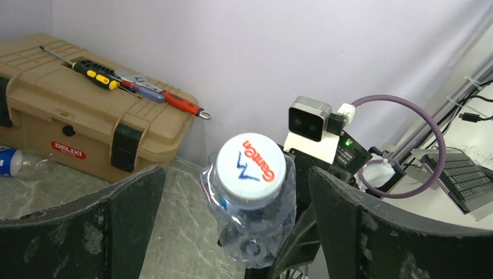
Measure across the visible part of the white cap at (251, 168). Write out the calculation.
Actual size: about 3.8 cm
Edges: (251, 133), (251, 208)
Size in the image = 208 - 133 = 75 px
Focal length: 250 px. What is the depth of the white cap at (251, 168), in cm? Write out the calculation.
Depth = focal length * actual size / size in the image = 250 * 3.8 / 75 = 12.7 cm
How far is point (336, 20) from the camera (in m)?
0.590
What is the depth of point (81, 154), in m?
0.566
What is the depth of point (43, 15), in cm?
62.3
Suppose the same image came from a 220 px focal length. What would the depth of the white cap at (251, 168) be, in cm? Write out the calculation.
Depth = focal length * actual size / size in the image = 220 * 3.8 / 75 = 11.1 cm
